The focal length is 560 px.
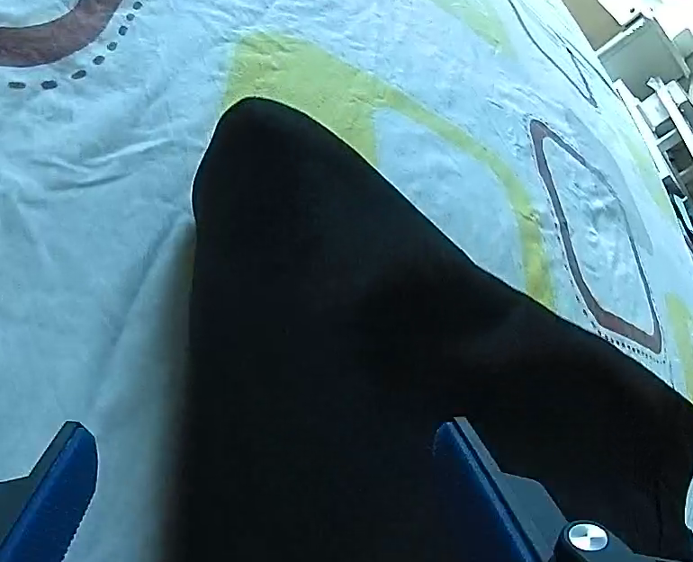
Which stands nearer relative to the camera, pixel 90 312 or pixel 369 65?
pixel 90 312

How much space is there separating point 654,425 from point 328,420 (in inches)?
8.23

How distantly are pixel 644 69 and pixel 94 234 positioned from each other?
257.3 centimetres

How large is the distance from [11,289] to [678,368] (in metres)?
0.61

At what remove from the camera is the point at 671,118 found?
1.86m

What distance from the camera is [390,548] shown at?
0.15m

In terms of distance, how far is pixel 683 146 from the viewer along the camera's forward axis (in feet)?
6.00

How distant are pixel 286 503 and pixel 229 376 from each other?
1.52 inches

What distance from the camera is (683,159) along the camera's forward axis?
186.9 centimetres

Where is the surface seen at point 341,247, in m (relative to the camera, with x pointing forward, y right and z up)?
(0.181, -0.002, 0.011)

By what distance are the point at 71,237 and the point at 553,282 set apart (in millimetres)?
310

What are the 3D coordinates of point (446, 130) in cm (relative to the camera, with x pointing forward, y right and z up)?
(35.4, 6.8, 9.8)

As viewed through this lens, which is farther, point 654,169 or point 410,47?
point 654,169

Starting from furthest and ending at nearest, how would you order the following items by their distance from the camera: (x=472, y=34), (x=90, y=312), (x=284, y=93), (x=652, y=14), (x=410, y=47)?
(x=652, y=14)
(x=472, y=34)
(x=410, y=47)
(x=284, y=93)
(x=90, y=312)

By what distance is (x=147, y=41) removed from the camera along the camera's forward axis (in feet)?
0.68

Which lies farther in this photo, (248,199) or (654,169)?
(654,169)

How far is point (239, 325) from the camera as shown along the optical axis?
0.512ft

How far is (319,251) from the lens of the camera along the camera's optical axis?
0.580ft

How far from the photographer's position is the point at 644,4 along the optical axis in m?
1.94

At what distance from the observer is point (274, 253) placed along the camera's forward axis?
0.558ft

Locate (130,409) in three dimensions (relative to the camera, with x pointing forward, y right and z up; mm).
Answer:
(140, -58, -35)

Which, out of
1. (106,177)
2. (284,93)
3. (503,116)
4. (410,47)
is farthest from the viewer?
(503,116)

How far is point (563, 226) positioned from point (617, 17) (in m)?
2.18
